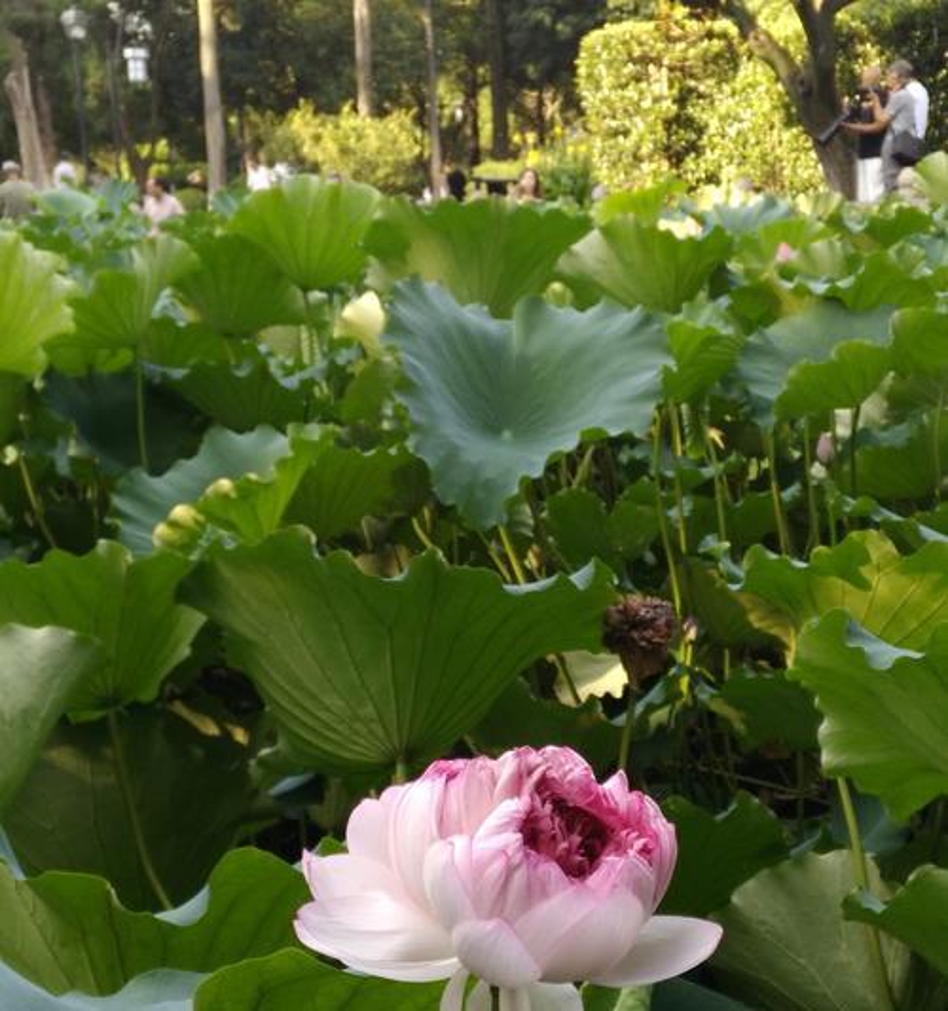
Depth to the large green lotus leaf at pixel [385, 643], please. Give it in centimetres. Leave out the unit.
261.6

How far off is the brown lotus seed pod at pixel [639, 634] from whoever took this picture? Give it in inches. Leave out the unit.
108.3

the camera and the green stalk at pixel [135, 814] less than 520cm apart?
yep

